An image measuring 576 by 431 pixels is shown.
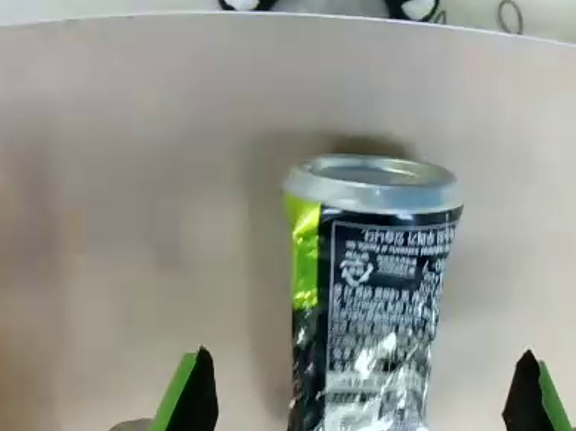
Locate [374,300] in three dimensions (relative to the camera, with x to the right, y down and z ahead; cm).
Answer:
(2.2, 2.2, 13.6)

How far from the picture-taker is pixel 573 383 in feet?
0.65

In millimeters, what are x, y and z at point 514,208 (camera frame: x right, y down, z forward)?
(80, -3, 176)

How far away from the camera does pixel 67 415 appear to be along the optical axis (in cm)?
17.4

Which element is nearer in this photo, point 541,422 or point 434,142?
point 541,422

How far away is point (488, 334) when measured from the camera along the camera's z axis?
0.19m

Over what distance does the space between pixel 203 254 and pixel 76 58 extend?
0.240 feet

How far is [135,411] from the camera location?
0.590 ft

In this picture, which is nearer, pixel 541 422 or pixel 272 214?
pixel 541 422

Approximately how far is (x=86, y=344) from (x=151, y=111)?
0.263ft

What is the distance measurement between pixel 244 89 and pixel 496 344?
5.15 inches

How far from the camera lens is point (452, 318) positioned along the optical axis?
7.32 inches

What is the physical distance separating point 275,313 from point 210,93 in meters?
0.07

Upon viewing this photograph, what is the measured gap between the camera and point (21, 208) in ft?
0.52

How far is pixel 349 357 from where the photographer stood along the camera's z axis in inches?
5.51

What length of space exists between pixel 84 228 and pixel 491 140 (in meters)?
0.14

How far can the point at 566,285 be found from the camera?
0.18 metres

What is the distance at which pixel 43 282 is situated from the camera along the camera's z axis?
0.16 m

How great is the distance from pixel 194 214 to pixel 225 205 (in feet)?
0.03

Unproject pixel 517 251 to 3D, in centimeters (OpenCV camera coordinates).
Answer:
(8.3, 1.2, 18.0)
